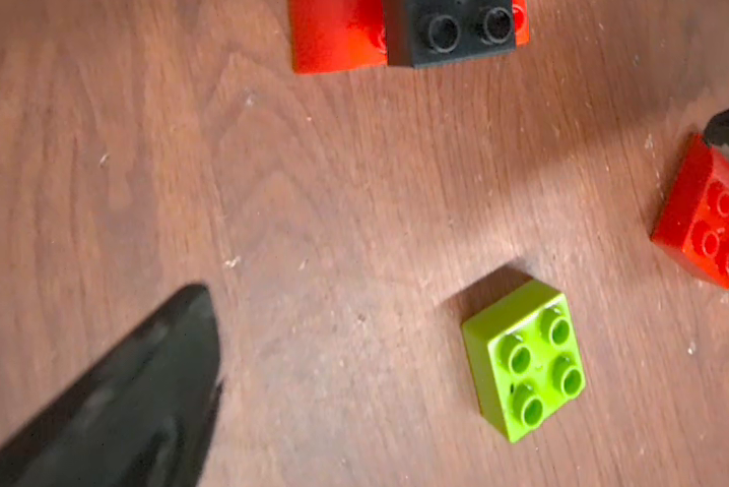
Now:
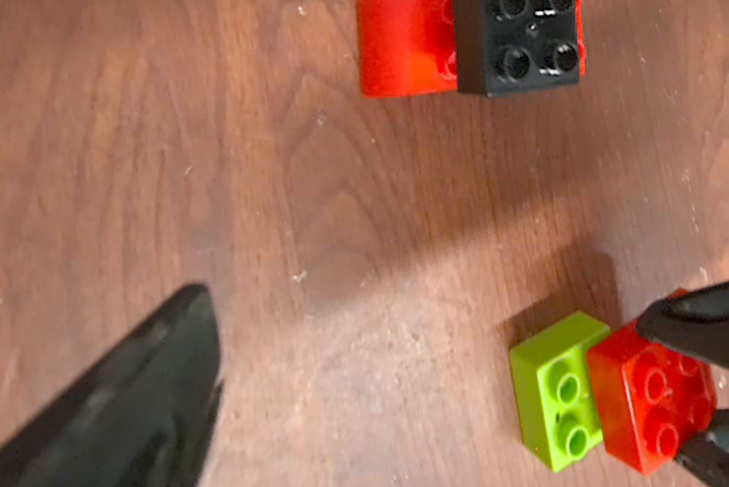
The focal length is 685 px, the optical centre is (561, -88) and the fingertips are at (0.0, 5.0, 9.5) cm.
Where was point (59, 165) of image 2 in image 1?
out of view
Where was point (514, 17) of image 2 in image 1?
out of view
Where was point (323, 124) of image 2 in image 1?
[253, 104]
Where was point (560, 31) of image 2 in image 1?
out of view
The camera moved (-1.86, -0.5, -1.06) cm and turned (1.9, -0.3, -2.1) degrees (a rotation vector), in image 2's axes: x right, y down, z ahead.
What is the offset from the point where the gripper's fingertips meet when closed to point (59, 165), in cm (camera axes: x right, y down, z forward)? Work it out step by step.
In image 1: out of view, so can't triangulate
Depth by eye ≈ 17.7 cm
Right of the camera ≈ -13.0 cm
Down from the camera ≈ 6.1 cm
Offset = (right, down, depth) - fingertips = (-13.0, 6.1, 17.7) - (0.0, 5.0, 9.5) = (-13.0, 1.1, 8.2) cm
Is that point where the fingertips would close? no
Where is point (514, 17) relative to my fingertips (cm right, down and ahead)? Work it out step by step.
In image 1: out of view, so can't triangulate
Depth by eye ≈ 19.1 cm
Right of the camera ≈ -1.3 cm
Down from the camera ≈ 2.7 cm
Offset = (right, down, depth) - fingertips = (-1.3, 2.7, 19.1) - (0.0, 5.0, 9.5) = (-1.3, -2.3, 9.6) cm
Is that point where the fingertips would close? no
